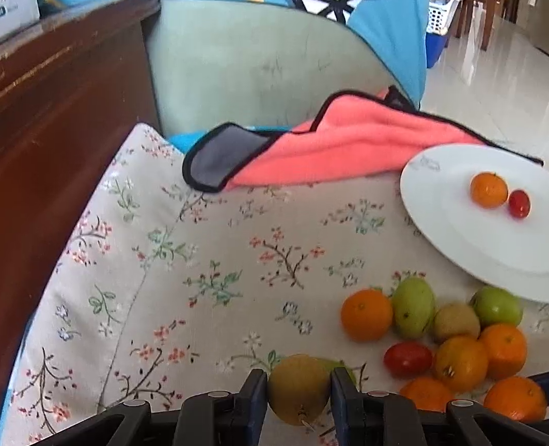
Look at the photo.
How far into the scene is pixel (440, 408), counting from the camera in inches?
6

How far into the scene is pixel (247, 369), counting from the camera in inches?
8

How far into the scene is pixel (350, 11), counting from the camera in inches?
14

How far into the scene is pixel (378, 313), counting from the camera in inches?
8

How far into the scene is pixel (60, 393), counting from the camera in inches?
7

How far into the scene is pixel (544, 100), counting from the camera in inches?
58

